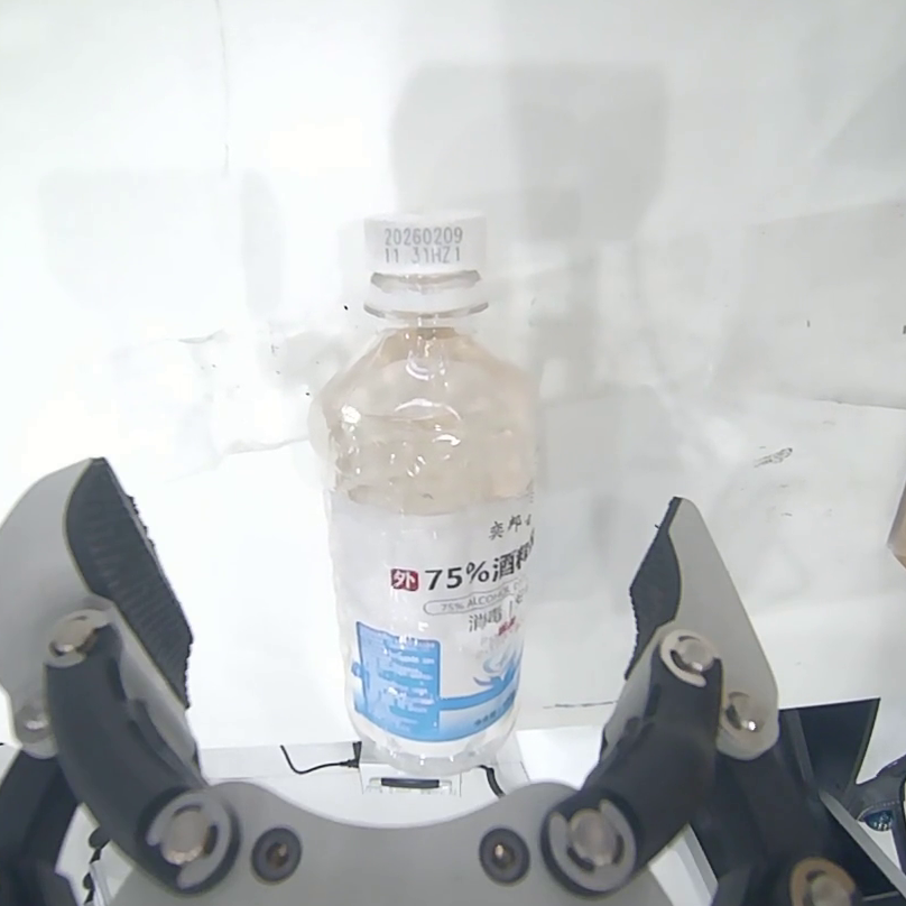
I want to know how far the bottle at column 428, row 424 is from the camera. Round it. Maybe 0.13 meters.
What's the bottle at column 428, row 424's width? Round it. 0.06 meters or so.
